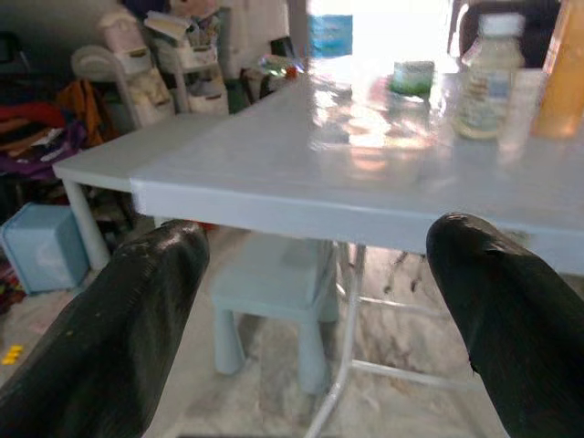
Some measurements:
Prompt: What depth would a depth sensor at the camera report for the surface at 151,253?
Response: Roughly 2.9 inches.

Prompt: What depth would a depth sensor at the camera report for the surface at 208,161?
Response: Roughly 18.6 inches.

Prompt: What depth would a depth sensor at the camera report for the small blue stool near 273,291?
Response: Roughly 35.3 inches.

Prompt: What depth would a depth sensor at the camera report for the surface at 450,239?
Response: Roughly 3.5 inches.

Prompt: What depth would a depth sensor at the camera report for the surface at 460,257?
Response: Roughly 3.3 inches.

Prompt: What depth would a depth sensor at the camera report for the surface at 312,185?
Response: Roughly 15.3 inches.

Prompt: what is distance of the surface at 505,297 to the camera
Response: Roughly 2.7 inches.

